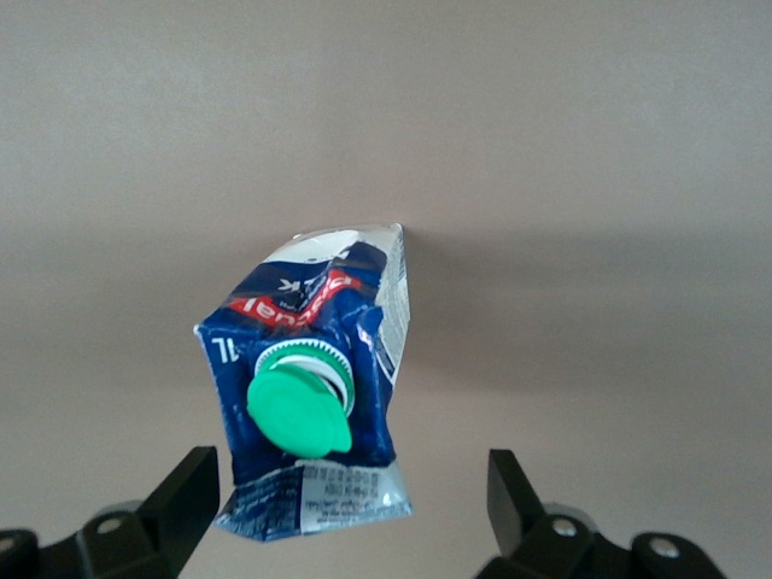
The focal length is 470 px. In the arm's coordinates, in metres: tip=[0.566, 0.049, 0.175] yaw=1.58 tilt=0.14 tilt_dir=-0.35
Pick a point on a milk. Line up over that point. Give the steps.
Milk: at (314, 374)
Where the gripper would land: (358, 461)
Error right in the image ≈ -0.009 m
Error up in the image ≈ 0.044 m
Image right, in the arm's axes = (cos(yaw), sin(yaw)) = (cos(1.58), sin(1.58)) = (-0.009, 1.000)
Image up, in the arm's axes = (-sin(yaw), cos(yaw)) = (-1.000, -0.009)
Move = error right × image right + error up × image up = -0.009 × (-0.009, 1.000) + 0.044 × (-1.000, -0.009) = (-0.044, -0.009) m
Goal = tip + move = (0.566, 0.049) + (-0.044, -0.009) = (0.522, 0.040) m
Length of the move = √((-0.044)² + (-0.009)²) = 0.045 m
Lined up already (within 0.02 m)? 0.045 ≥ 0.02, so no
